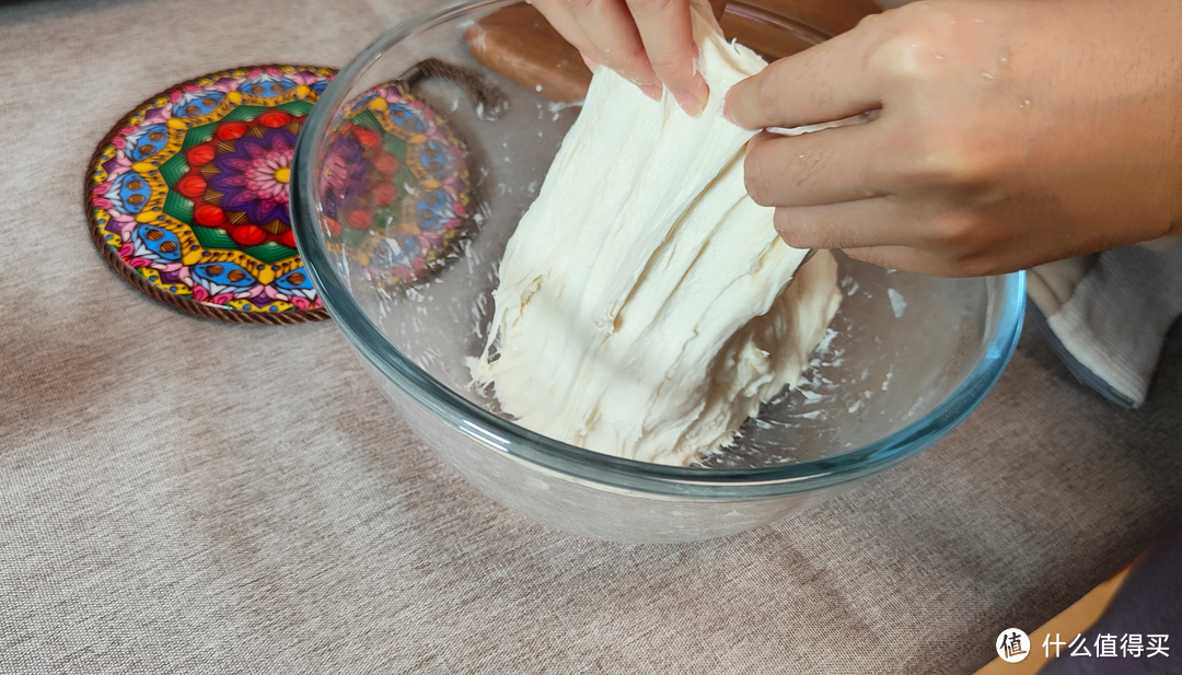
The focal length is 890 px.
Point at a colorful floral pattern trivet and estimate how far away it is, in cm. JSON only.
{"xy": [239, 179], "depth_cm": 39.7}
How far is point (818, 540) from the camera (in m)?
0.34
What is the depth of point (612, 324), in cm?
33.9
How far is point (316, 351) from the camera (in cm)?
36.7
